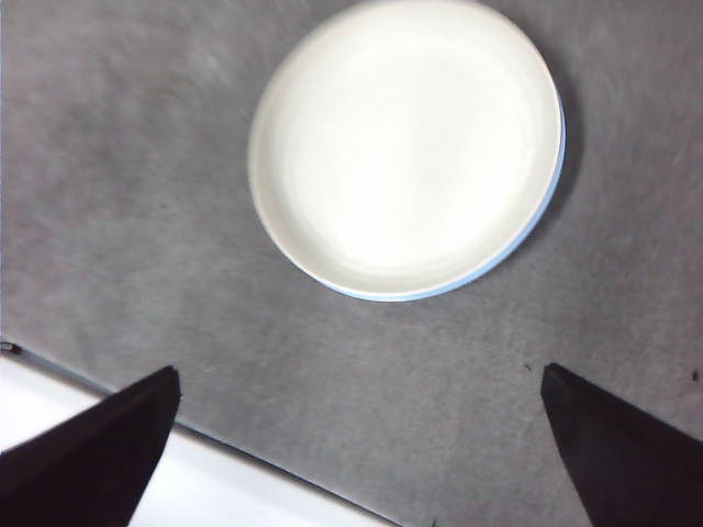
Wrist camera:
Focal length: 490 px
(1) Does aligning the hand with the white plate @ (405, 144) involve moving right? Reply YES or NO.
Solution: YES
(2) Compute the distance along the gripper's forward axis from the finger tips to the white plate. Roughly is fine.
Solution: 24 cm
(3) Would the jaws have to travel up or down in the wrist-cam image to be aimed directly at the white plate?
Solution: Up
